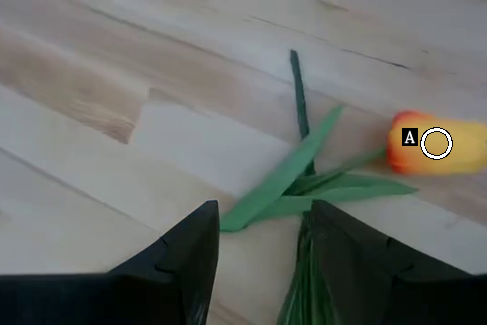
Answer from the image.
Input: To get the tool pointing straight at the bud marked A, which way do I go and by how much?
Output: Right: 8.6 cm; up: 1.6 cm
